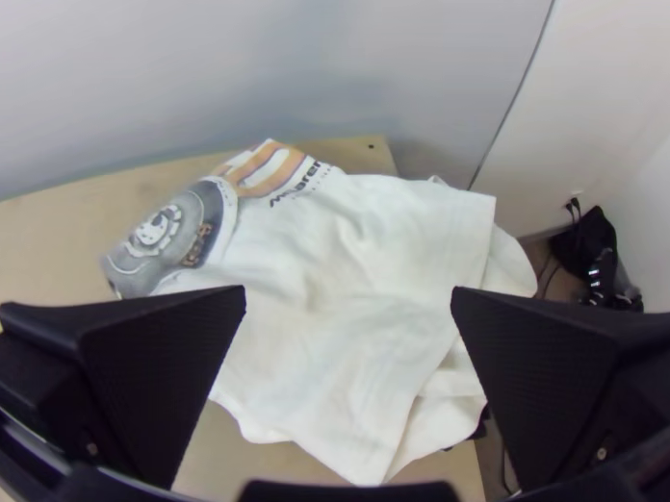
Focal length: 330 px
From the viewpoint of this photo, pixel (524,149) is 25.4 inches away.
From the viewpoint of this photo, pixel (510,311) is 2.8 inches away.
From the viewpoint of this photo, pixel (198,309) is 3.1 inches away.
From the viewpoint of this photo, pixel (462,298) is 3.9 inches away.
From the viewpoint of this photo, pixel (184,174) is 14.9 inches away.
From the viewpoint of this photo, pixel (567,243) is 48.1 inches away.
